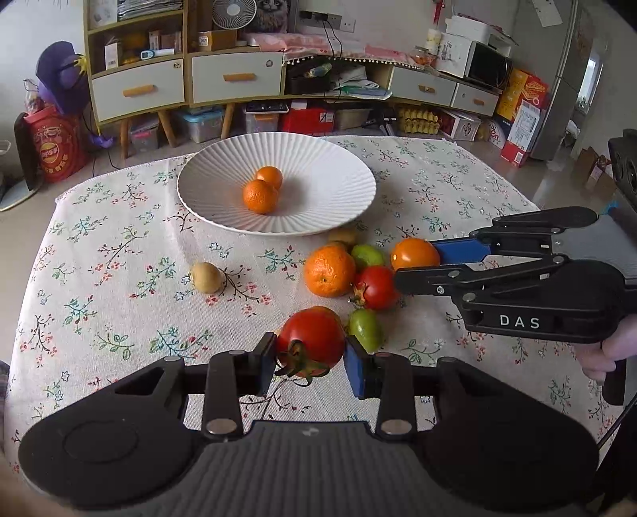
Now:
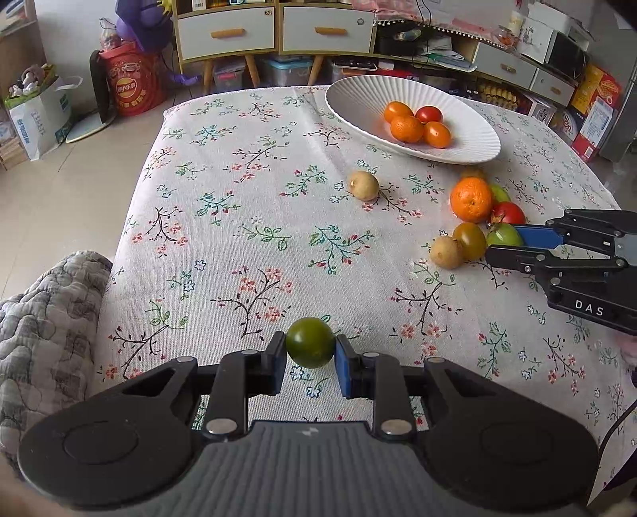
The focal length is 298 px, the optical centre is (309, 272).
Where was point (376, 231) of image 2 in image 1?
[215, 329]
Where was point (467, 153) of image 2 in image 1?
[332, 213]
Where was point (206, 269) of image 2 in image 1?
[70, 380]
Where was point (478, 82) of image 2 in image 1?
[397, 107]
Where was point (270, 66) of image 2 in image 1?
[183, 120]
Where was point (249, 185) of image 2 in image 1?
[106, 288]
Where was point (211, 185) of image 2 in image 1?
[77, 289]
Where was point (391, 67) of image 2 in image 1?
[304, 106]
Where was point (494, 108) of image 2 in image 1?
[393, 140]
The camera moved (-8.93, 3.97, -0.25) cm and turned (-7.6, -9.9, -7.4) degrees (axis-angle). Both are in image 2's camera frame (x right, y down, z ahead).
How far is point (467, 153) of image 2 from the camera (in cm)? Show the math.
In image 1: (332, 213)
Lens distortion: too large to triangulate
Depth ≈ 26.4 cm
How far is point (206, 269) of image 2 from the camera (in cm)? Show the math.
In image 1: (70, 380)
Lens distortion: too large to triangulate
Depth ≈ 20.5 cm
